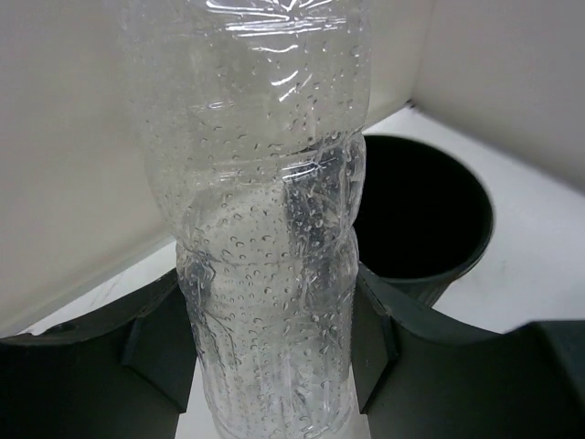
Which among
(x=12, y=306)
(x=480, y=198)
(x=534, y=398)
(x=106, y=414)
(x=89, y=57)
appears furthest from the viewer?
(x=12, y=306)

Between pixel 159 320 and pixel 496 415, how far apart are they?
0.074 metres

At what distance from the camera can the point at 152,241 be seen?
2.417 ft

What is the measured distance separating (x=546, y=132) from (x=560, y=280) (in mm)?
381

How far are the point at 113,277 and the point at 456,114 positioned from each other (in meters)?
0.936

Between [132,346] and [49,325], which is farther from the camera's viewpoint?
[49,325]

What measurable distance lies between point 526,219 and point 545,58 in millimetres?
346

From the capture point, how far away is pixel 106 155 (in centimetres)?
57.4

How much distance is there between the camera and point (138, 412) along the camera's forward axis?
0.254 feet

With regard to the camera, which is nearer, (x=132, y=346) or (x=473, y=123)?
(x=132, y=346)

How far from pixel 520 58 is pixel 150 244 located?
2.952ft

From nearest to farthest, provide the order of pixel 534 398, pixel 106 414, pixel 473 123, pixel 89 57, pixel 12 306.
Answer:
pixel 534 398
pixel 106 414
pixel 89 57
pixel 12 306
pixel 473 123

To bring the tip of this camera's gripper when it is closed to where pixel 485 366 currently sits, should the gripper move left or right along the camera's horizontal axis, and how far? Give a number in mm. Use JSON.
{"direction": "right", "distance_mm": 32}

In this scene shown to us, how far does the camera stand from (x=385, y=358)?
8.5 cm

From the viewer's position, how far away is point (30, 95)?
46.3cm

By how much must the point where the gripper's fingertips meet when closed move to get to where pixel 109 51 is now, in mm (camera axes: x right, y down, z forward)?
(-251, -255, 340)

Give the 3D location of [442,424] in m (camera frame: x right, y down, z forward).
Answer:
(0.026, 0.035, 0.062)

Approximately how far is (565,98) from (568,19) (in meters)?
0.152

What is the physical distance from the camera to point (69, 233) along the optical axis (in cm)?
61.3

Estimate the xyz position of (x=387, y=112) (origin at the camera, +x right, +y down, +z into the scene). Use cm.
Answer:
(26.0, -31.5, 100.6)

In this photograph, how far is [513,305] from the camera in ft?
1.994

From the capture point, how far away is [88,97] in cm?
50.7

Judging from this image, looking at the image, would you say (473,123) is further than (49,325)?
Yes

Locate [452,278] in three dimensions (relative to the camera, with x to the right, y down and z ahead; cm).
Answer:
(15.5, 5.3, 35.0)

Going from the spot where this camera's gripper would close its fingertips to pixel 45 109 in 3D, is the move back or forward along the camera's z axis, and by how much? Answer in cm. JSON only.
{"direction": "forward", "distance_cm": 33.3}

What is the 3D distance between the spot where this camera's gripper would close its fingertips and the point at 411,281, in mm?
229

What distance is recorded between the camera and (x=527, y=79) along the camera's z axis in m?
0.794
